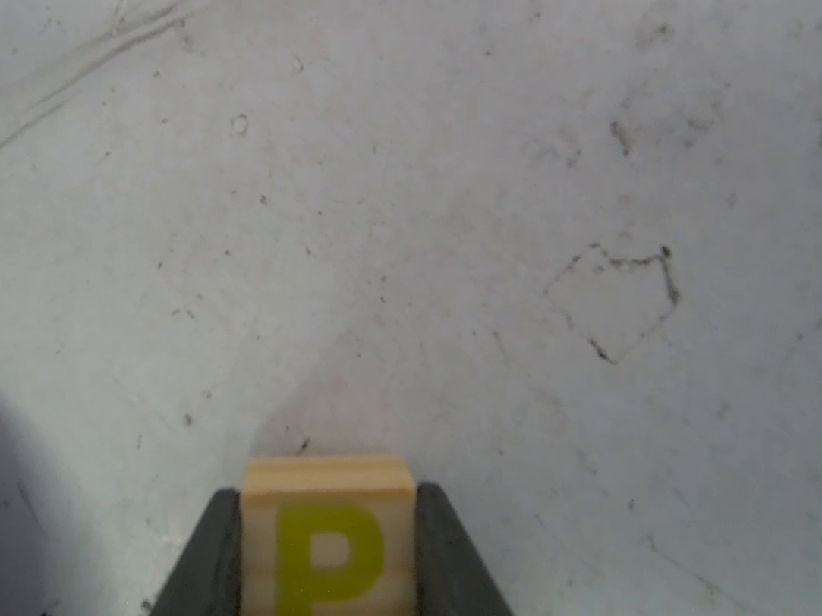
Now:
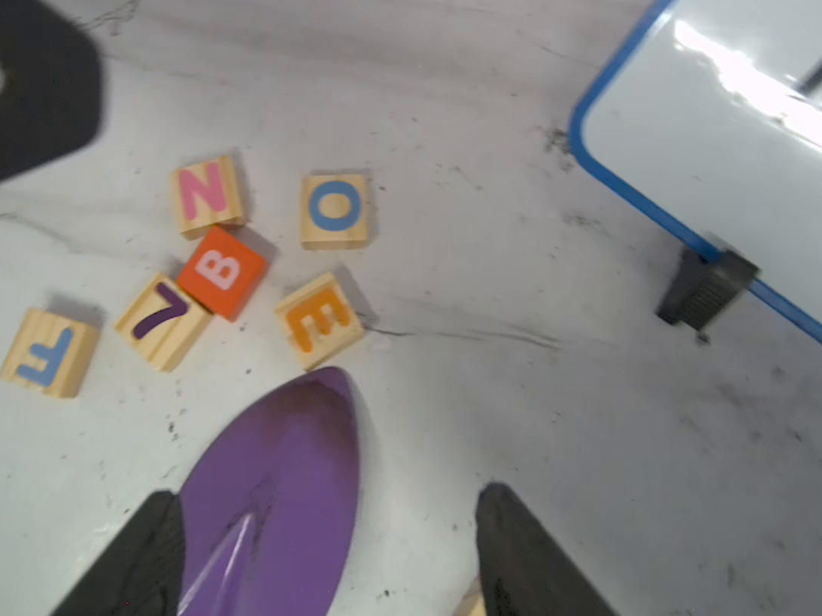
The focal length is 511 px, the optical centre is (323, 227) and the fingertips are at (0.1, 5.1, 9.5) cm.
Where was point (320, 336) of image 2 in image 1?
out of view
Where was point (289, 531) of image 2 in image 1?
out of view
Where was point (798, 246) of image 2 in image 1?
out of view
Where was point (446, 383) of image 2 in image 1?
[51, 214]
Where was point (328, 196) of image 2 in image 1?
out of view
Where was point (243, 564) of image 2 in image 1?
out of view
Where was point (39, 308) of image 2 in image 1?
out of view
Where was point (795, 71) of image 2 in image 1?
out of view
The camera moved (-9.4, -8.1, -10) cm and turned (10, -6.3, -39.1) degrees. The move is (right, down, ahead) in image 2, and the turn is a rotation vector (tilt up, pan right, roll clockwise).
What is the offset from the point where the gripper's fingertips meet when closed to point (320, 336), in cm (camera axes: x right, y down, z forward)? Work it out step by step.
Match in image 1: out of view, so can't triangulate
Estimated depth ~ 21.7 cm
Right of the camera ~ -0.1 cm
Down from the camera ~ 4.3 cm
Offset = (right, down, depth) - fingertips = (-0.1, 4.3, 21.7) - (0.1, 5.1, 9.5) = (-0.2, -0.8, 12.2) cm
Between the fingers? no
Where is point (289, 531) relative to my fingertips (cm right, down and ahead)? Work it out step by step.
Match in image 1: out of view, so can't triangulate
Estimated depth ~ 18.3 cm
Right of the camera ~ -1.2 cm
Down from the camera ~ 10.2 cm
Offset = (right, down, depth) - fingertips = (-1.2, 10.2, 18.3) - (0.1, 5.1, 9.5) = (-1.3, 5.1, 8.8) cm
Between the fingers? no
